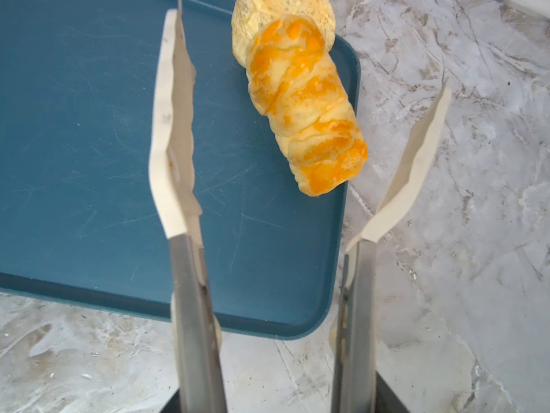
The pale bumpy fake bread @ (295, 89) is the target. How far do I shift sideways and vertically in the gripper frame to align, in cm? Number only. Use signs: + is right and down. (1.0, -8.8)
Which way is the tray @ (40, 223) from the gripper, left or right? left
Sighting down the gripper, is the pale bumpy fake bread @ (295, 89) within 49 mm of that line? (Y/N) N
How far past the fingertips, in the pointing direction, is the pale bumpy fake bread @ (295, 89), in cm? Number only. 12.3
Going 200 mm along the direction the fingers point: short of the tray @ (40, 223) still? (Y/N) N
